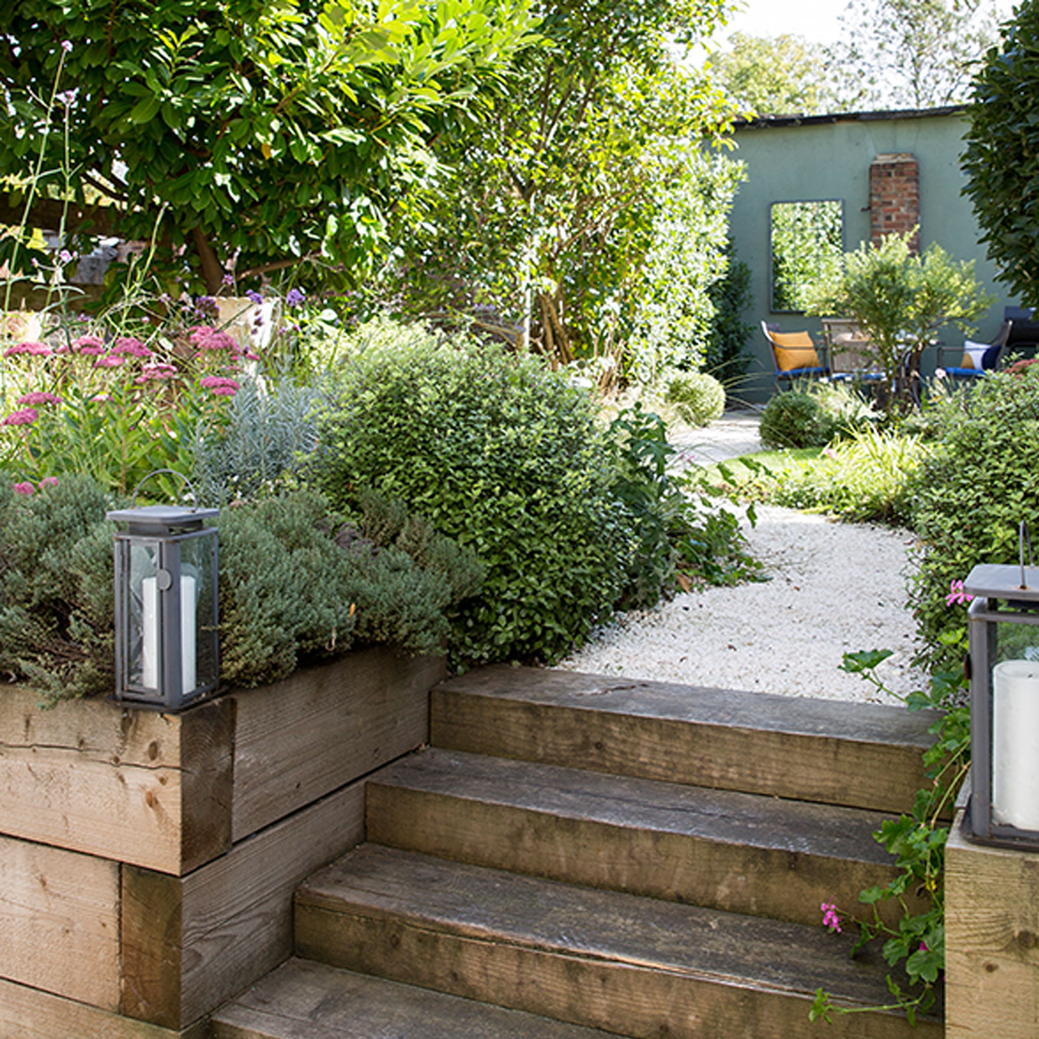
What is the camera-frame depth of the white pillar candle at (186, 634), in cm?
181.5
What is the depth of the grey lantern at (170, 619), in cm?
180.8
